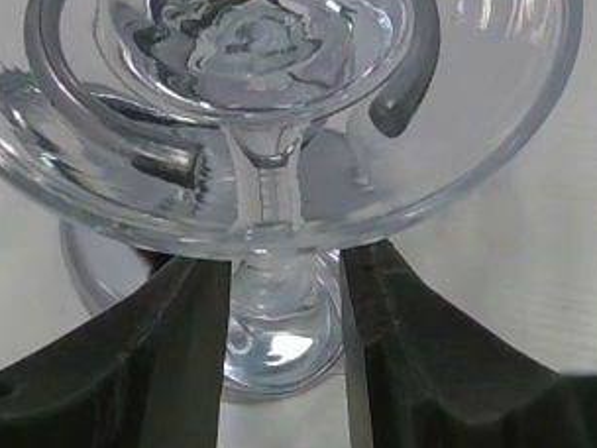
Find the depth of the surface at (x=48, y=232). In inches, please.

14.1 in

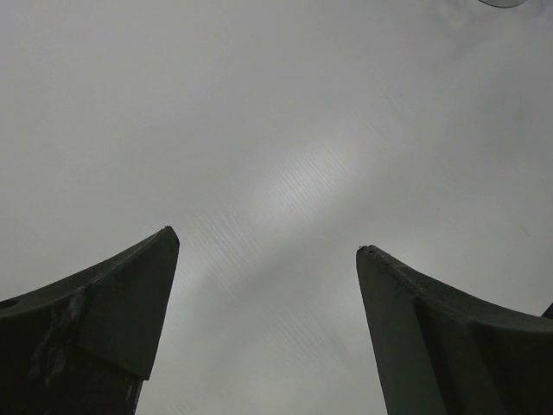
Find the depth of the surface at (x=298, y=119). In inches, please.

15.9 in

